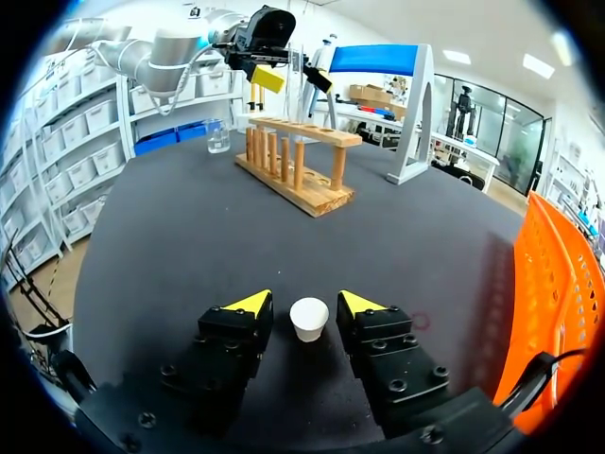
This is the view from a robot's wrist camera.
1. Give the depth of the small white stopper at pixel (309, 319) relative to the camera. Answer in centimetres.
9.7
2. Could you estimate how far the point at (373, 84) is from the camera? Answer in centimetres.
322.3
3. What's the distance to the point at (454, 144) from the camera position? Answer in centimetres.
125.1
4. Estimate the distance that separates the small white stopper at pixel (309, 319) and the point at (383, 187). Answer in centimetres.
25.2
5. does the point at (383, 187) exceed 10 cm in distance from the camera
Yes
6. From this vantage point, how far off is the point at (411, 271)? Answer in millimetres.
155
